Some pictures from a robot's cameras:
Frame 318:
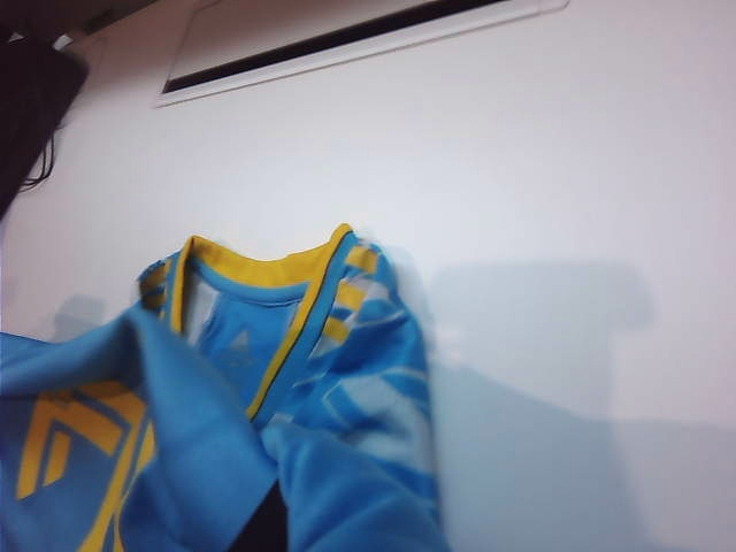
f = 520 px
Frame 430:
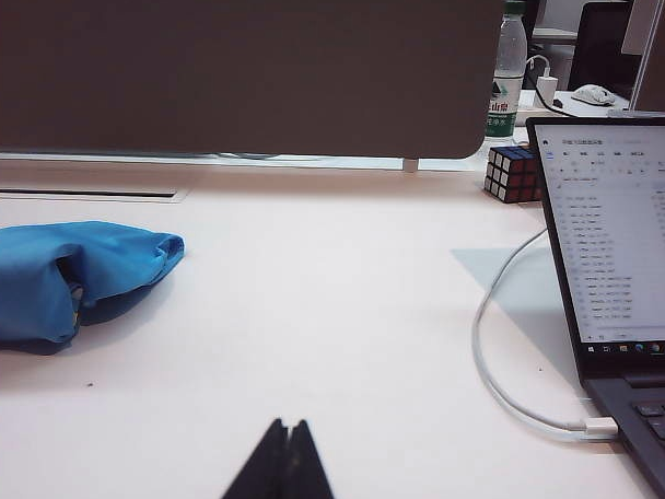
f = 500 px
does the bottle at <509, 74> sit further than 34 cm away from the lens yep
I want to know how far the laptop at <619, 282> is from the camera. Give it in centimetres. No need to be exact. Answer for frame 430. 35 cm or so.
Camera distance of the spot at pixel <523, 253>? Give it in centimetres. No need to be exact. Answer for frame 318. 23 cm or so.
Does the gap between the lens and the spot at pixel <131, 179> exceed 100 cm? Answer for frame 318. nope
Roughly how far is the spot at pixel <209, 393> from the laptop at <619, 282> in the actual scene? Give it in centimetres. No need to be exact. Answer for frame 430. About 30 cm, straight-line.
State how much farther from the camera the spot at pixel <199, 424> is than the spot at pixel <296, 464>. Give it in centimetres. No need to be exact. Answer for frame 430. The spot at pixel <199, 424> is 23 cm farther back.
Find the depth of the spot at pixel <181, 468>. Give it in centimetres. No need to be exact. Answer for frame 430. The depth is 28 cm.
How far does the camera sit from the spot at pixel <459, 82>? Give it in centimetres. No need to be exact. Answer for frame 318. Approximately 29 cm.
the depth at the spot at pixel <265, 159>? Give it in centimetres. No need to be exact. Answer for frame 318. 37 cm, roughly.
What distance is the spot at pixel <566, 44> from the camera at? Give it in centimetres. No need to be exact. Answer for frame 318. 25 cm, roughly.
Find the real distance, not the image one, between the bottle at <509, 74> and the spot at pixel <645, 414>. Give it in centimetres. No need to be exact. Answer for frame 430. ~61 cm
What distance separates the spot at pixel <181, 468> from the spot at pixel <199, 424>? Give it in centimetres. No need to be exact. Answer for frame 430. Around 3 cm.
